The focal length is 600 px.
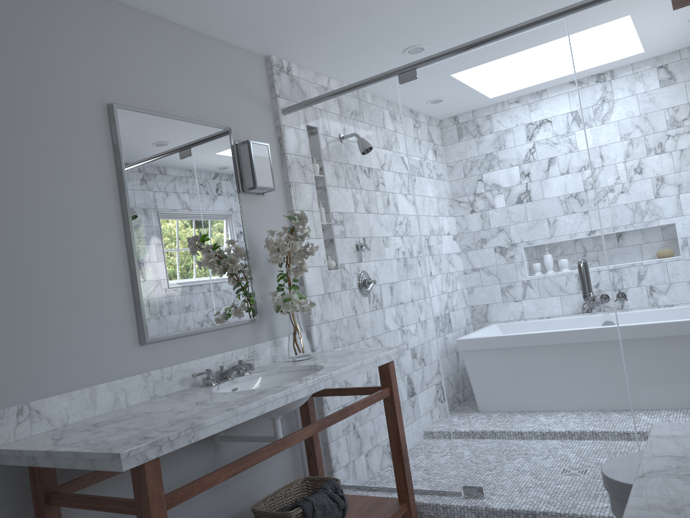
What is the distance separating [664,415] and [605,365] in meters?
0.60

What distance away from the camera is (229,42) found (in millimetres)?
3114

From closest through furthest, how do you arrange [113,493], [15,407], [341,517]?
[15,407] < [113,493] < [341,517]

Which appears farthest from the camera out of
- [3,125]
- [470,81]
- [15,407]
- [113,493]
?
[470,81]

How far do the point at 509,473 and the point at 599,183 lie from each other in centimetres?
350

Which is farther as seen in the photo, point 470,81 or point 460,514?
point 470,81

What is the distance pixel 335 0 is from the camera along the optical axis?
9.30ft

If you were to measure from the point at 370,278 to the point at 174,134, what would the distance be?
3.83 metres

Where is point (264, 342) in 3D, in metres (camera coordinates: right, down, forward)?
(-0.40, 0.42, 2.98)

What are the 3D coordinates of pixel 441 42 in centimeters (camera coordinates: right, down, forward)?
(57, -129, 357)

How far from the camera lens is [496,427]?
5.36m

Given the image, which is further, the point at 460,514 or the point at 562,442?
the point at 562,442

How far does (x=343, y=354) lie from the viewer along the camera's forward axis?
291 centimetres

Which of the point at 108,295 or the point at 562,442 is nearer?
the point at 108,295

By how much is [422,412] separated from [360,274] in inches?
59.8

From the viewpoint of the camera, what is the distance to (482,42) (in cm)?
275

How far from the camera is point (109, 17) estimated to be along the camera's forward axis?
8.19 feet

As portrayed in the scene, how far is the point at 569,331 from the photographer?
215 inches

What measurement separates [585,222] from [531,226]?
578 millimetres

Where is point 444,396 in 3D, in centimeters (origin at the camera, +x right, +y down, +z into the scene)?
(102, 141, 615)

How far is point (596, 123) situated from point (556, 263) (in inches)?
68.5

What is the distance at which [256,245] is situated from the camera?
10.1 feet

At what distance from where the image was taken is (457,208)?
24.3 ft
